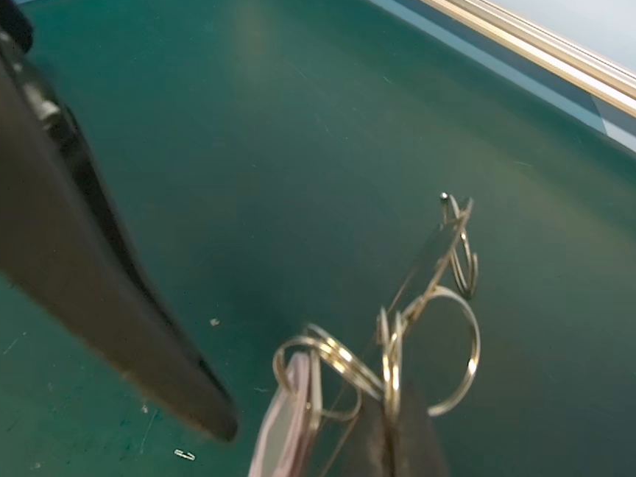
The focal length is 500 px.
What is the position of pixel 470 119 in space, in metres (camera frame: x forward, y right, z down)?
(0.539, 0.178, -0.128)

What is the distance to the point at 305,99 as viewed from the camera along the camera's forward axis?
0.539m

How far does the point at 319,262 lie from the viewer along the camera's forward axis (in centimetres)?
41.4

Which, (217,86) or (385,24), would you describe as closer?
(217,86)

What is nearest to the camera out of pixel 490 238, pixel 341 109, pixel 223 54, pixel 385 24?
pixel 490 238

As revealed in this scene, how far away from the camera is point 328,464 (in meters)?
0.326

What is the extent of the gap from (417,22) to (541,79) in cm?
19.6

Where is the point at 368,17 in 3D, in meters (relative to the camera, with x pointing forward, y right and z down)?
(0.665, 0.074, -0.298)

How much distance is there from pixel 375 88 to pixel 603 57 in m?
0.253

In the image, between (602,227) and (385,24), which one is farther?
(385,24)

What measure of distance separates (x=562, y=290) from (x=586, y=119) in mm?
250

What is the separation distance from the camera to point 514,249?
0.431 meters

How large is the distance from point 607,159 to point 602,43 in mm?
123

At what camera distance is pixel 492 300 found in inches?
15.72

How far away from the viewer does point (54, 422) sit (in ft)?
1.115

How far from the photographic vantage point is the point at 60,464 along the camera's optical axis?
327mm

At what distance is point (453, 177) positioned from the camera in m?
0.480

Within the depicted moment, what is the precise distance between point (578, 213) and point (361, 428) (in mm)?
448

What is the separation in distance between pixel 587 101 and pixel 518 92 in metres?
0.082

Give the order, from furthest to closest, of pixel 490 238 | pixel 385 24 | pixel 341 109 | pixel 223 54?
pixel 385 24, pixel 223 54, pixel 341 109, pixel 490 238

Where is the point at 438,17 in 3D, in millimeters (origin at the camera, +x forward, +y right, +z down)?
(620, 166, -282)

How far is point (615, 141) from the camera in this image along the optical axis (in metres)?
0.531
